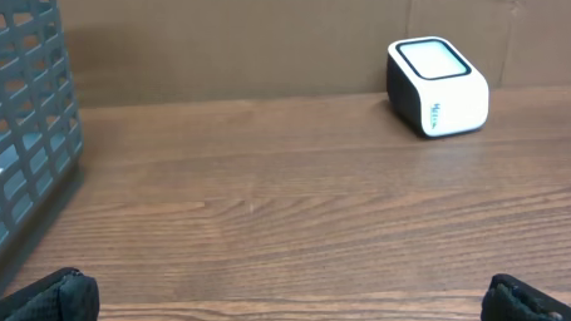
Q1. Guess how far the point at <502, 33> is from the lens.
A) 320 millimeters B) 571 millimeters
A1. B)

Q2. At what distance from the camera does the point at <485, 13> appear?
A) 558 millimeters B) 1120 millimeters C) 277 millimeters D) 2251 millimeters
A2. A)

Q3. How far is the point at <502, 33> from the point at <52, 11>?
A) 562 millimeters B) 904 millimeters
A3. A)

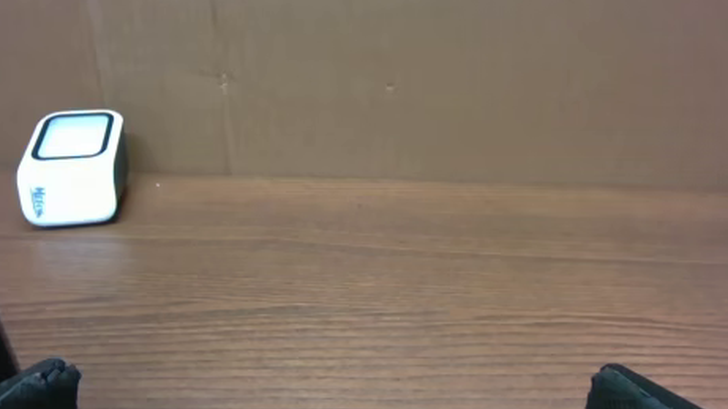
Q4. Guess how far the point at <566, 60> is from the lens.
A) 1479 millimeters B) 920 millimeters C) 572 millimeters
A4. C)

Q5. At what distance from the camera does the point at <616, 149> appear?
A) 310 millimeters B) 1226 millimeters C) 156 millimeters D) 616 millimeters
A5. D)

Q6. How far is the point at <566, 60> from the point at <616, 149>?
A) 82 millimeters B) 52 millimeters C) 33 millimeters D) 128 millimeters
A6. D)

